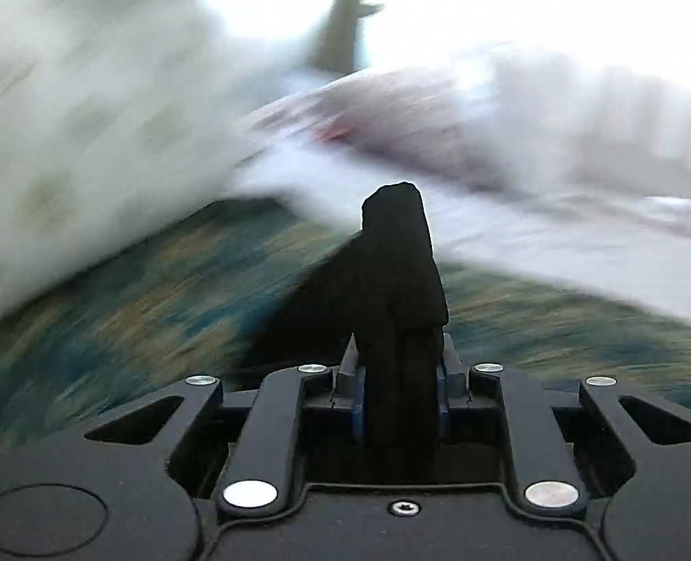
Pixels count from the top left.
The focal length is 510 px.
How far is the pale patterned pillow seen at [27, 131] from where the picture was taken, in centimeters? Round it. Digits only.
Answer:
32
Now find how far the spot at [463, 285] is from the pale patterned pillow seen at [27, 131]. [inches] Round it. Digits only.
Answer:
17
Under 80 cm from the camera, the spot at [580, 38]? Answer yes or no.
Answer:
No
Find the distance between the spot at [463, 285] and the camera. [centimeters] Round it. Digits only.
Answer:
53
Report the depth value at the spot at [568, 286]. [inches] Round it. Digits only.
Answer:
22
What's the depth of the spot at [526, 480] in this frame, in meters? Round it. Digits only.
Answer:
0.06
